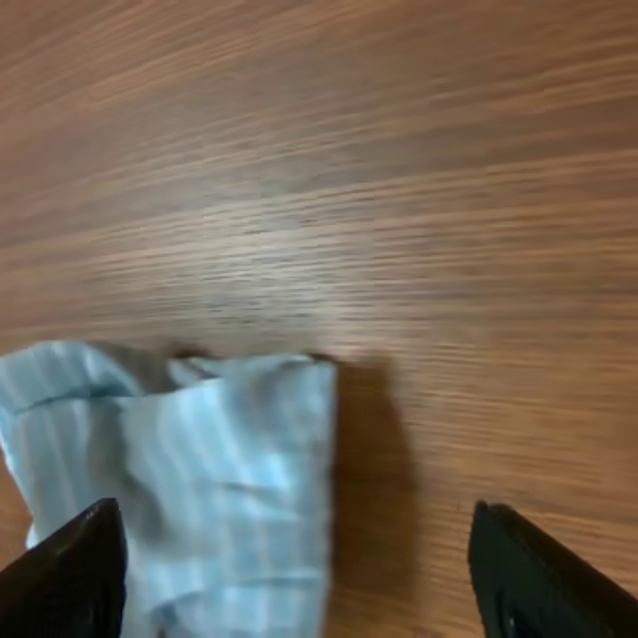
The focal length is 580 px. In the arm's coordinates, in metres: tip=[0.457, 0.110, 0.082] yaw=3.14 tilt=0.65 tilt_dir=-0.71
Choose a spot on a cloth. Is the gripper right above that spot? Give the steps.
Cloth: pixel (194, 436)
Where the gripper would land: (464, 427)
Gap right in the picture: about -0.070 m
Gap up in the picture: about -0.003 m
Picture right, in the arm's axes = (cos(yaw), sin(yaw)) = (cos(3.14), sin(3.14)) = (-1.000, 0.002)
Picture up, in the arm's axes = (-sin(yaw), cos(yaw)) = (-0.002, -1.000)
Move = gap right * picture right + gap up * picture up = -0.070 * (-1.000, 0.002) + (-0.003) * (-0.002, -1.000) = (0.070, 0.003) m
Goal = tip + move = (0.457, 0.110) + (0.070, 0.003) = (0.527, 0.113) m
Distance to move = sqrt(0.070^2 + 0.003^2) = 0.070 m
Lined up (within 0.02 m)? 0.070 >= 0.02, so no
